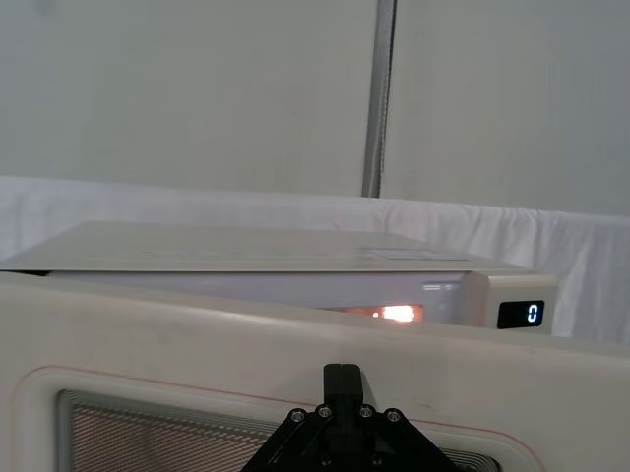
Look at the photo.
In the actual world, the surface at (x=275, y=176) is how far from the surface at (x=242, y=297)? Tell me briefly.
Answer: 62.3 cm
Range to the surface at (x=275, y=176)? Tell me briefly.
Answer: I'd say 84.5 cm.
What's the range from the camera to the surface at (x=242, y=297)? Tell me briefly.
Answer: Somewhere near 24.8 cm.
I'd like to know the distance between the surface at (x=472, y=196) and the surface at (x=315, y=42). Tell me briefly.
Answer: Close to 53.5 cm.
